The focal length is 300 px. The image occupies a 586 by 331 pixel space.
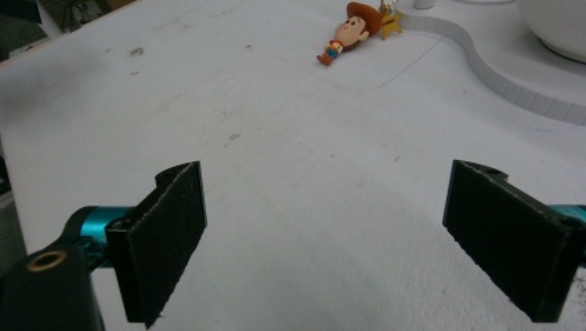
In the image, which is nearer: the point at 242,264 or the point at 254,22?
the point at 242,264

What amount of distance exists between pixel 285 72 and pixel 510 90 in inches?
7.28

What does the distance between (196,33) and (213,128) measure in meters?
0.197

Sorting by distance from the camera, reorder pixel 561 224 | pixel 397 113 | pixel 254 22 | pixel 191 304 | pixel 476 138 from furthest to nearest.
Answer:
pixel 254 22 → pixel 397 113 → pixel 476 138 → pixel 191 304 → pixel 561 224

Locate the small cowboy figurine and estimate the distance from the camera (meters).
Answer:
(351, 32), 0.284 meters

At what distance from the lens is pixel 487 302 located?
13.8 cm

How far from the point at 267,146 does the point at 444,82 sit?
15.4 cm

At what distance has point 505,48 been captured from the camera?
0.240 metres

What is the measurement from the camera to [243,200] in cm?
20.1

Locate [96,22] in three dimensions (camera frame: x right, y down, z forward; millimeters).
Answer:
(-316, -229, 478)

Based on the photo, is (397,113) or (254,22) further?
(254,22)

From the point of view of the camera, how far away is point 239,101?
27.3cm

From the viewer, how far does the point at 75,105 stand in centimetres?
32.3

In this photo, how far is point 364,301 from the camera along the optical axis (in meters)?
0.148

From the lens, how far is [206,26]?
1.290 feet

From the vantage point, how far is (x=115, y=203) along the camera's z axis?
220 millimetres

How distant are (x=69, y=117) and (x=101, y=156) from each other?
93 mm

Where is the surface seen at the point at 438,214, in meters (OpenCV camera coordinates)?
(0.083, 0.028, 0.171)
